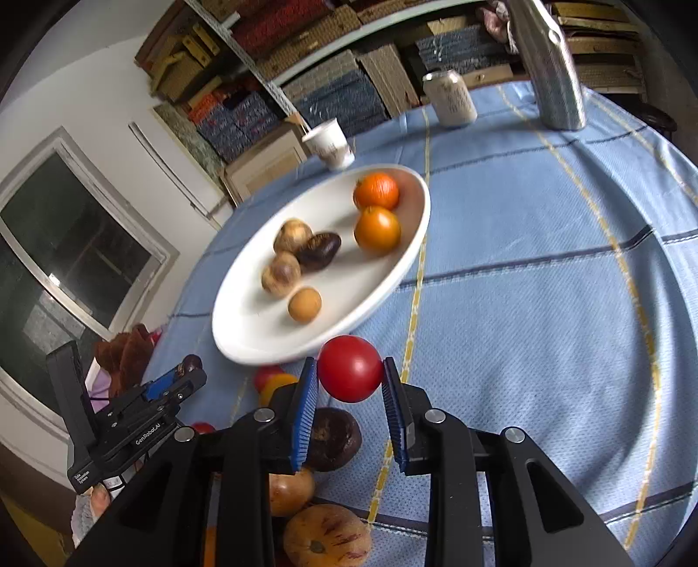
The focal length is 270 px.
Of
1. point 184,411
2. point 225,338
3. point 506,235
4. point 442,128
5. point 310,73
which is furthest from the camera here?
point 310,73

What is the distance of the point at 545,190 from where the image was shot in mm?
177

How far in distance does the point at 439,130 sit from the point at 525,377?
38.8 cm

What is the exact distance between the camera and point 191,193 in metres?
1.28

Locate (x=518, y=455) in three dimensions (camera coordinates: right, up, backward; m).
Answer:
(0.045, -0.043, -0.053)

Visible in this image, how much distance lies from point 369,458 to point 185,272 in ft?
4.79

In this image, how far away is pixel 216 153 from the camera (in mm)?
1405

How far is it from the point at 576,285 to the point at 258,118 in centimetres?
159.7

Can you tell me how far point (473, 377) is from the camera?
13.5 centimetres

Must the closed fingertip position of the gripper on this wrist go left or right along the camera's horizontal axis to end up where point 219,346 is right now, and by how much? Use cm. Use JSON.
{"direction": "left", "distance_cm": 12.1}

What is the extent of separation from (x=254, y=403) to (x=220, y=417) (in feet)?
0.17

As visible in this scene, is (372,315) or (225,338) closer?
(372,315)

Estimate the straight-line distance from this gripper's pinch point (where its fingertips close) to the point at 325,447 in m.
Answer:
0.05

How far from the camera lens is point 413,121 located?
0.42 metres

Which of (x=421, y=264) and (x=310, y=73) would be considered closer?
(x=421, y=264)

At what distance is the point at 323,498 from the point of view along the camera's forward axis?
131 millimetres

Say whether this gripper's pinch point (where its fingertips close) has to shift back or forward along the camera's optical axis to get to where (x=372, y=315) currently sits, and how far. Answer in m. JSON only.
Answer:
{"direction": "forward", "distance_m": 0.072}

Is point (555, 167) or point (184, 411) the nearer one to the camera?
point (555, 167)

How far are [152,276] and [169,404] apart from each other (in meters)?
1.38

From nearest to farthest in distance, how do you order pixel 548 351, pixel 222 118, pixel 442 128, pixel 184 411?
pixel 548 351
pixel 184 411
pixel 442 128
pixel 222 118

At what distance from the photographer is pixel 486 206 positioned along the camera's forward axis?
20.5 centimetres

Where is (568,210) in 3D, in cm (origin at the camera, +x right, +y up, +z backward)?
(17.2, 6.9, -15.3)

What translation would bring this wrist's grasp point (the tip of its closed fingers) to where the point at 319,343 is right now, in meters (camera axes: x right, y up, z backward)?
(-0.020, 0.008, -0.033)

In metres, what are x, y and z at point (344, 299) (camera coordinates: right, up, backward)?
(-0.005, -0.002, -0.218)

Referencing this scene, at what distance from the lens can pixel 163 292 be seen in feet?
3.74

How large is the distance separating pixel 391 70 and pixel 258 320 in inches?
48.92

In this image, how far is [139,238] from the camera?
3.581 ft
